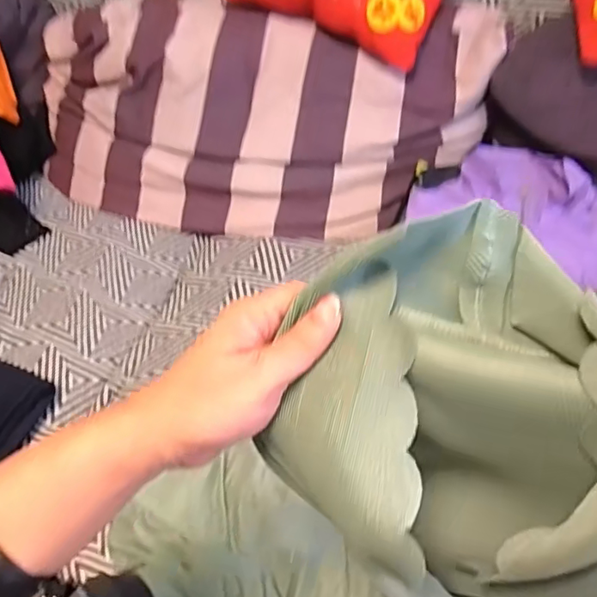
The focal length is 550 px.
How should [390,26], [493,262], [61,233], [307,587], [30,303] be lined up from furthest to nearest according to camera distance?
[61,233], [30,303], [390,26], [307,587], [493,262]

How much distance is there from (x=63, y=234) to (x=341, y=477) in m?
0.892

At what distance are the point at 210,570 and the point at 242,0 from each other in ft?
2.742

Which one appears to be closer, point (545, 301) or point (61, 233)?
point (545, 301)

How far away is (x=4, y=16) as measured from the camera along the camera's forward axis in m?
1.061

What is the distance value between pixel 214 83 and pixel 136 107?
0.152 meters

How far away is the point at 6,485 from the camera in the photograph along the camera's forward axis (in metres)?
0.270

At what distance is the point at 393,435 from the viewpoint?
280 mm

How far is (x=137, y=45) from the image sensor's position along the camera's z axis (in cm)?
94.4

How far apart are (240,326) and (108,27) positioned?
0.910 metres

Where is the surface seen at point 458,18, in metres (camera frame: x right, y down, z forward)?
(0.255, -0.446, 0.872)

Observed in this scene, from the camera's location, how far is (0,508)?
0.864ft

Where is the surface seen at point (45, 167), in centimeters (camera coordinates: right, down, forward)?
(-52.4, -27.0, 113.0)

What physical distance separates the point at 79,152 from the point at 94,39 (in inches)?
8.08

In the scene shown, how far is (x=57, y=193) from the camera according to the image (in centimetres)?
111.4

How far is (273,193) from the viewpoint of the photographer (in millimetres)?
951

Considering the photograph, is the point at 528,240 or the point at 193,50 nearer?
the point at 528,240

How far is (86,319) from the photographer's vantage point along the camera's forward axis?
895 millimetres

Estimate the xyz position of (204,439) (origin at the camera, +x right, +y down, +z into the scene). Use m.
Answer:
(-0.049, 0.073, 0.286)

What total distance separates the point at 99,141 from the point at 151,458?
0.883 metres

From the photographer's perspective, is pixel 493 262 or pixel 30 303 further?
pixel 30 303

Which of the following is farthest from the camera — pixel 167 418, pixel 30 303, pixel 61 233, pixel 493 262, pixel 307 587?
pixel 61 233

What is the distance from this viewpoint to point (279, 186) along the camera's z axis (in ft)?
3.109
